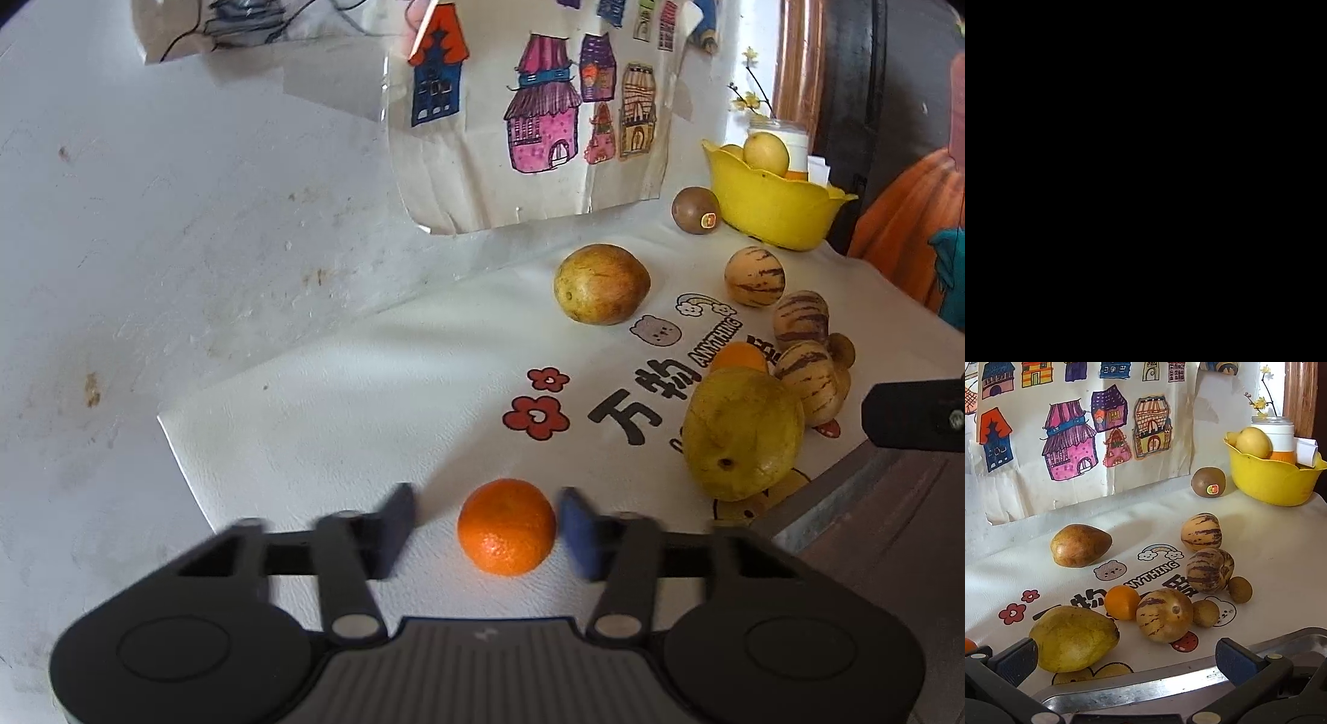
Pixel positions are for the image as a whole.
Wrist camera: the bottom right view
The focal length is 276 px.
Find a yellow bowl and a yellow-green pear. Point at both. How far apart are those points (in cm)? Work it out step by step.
Yellow bowl: pixel (1271, 479), depth ~ 39.5 cm
Yellow-green pear: pixel (1074, 639), depth ~ 19.9 cm
Gap in the image plane ~ 34.9 cm
Depth gap = 39.5 - 19.9 = 19.6 cm
Total distance = sqrt(gap in the image plane**2 + depth gap**2) = sqrt(34.9**2 + 19.6**2) = 40.0 cm
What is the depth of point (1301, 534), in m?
0.375
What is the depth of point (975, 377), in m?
0.225
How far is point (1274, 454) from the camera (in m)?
0.392
